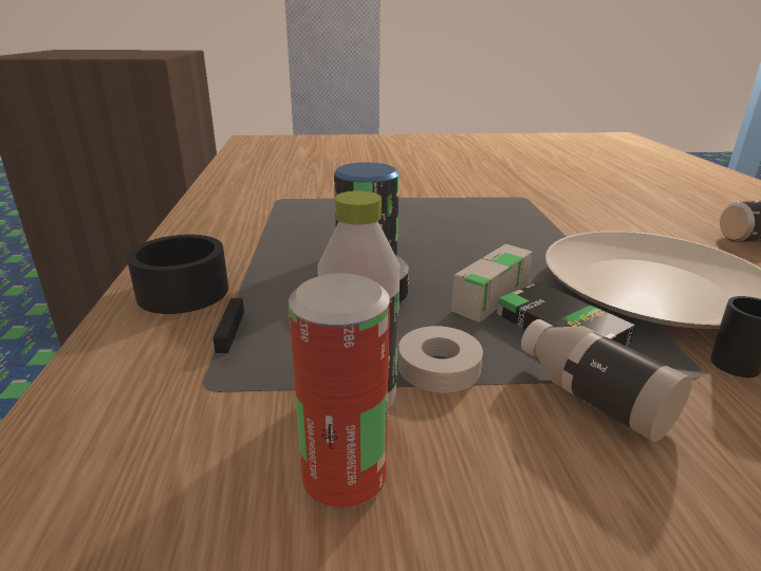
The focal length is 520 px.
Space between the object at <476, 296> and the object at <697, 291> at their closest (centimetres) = 2
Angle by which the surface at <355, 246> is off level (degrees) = 64
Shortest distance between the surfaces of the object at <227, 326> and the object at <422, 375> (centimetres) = 15
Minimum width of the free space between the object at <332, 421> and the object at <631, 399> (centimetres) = 15
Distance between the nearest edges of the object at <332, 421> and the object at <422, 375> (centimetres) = 8
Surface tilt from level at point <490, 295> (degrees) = 90
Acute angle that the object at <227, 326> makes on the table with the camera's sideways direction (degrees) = 88
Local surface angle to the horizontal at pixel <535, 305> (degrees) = 0
